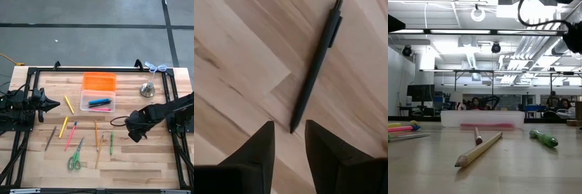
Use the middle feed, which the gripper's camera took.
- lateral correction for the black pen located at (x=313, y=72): right
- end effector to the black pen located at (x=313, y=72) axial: 7.8 cm
